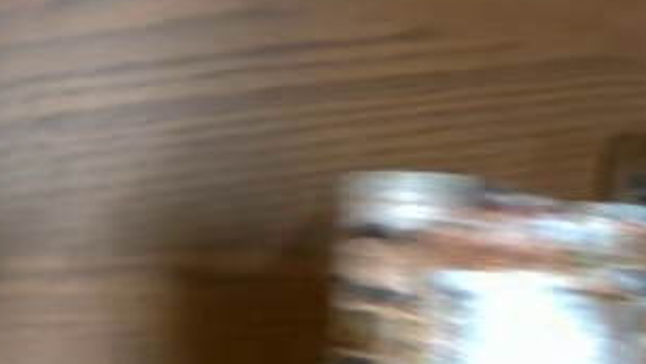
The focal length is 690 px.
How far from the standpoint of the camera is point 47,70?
286 mm

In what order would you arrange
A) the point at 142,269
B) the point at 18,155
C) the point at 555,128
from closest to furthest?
the point at 18,155
the point at 142,269
the point at 555,128

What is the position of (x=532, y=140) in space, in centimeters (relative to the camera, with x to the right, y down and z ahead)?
(13.1, -2.6, 44.0)

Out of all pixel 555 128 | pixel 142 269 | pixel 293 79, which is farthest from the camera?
pixel 555 128

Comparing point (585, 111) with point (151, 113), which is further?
point (585, 111)

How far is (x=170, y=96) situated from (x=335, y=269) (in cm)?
12.6

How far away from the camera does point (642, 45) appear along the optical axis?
1.630 ft

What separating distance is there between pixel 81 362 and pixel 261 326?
0.089 meters

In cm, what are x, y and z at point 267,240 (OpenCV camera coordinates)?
(-2.8, 2.9, 34.3)

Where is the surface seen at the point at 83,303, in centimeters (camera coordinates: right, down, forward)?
(-10.5, 5.3, 29.6)

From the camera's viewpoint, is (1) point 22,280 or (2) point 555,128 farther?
(2) point 555,128

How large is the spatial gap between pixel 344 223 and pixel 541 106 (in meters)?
0.164

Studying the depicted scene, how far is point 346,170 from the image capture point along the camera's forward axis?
0.366 m

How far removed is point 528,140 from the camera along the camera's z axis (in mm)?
438

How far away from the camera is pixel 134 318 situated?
0.308 m

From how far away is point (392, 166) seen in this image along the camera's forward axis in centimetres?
38.2

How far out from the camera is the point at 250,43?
33.6cm

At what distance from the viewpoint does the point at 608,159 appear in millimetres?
480

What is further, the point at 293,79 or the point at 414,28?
the point at 414,28

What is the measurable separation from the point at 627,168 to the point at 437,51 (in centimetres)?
17.5

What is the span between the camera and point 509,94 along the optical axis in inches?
16.88

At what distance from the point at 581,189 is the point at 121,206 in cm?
30.6

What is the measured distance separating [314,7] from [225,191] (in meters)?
0.106
